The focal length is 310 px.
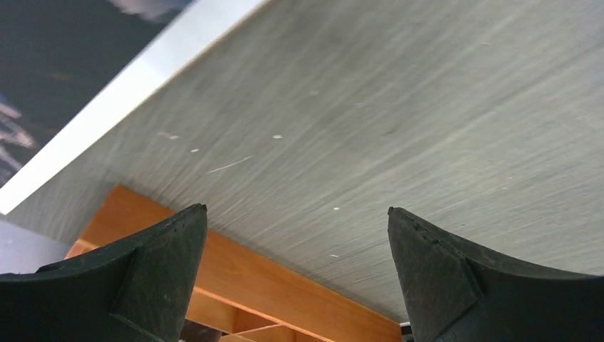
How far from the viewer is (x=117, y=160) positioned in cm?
20.7

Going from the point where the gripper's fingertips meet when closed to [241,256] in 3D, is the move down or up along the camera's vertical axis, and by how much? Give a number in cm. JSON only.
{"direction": "down", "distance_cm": 5.5}

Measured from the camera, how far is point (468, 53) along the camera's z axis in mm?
126

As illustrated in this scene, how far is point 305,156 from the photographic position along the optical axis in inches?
7.19

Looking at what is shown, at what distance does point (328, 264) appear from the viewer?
0.284 m

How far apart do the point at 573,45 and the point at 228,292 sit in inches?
9.96

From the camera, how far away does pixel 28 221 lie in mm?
291

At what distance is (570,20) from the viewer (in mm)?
113

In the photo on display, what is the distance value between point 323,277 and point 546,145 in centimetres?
21.6

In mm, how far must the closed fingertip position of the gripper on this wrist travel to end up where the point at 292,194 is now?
62

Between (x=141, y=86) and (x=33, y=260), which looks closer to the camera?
(x=141, y=86)

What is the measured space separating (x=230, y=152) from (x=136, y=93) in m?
0.059

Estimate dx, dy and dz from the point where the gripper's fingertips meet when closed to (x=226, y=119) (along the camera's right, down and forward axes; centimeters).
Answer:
(-3.9, -4.7, 2.0)

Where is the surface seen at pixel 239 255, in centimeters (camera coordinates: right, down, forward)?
(-5.4, 7.2, 26.8)

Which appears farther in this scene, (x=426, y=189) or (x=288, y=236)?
(x=288, y=236)

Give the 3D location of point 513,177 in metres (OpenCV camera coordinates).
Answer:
(0.122, 0.003, 0.175)

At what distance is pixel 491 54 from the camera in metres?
0.126

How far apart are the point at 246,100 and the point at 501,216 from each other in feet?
0.590

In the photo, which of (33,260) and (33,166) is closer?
(33,166)

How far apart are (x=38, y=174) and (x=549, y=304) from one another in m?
0.298

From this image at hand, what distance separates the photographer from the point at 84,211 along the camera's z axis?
10.47 inches

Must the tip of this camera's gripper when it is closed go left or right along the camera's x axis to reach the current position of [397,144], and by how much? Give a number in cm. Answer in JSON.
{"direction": "right", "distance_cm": 5.5}

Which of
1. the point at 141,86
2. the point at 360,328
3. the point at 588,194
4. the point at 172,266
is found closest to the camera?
the point at 172,266

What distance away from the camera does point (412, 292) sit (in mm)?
116

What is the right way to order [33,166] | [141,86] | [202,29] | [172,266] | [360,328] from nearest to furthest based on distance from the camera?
[172,266]
[202,29]
[141,86]
[33,166]
[360,328]

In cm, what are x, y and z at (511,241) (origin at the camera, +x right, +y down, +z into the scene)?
(15.3, 5.0, 22.2)

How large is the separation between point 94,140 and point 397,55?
0.184 metres
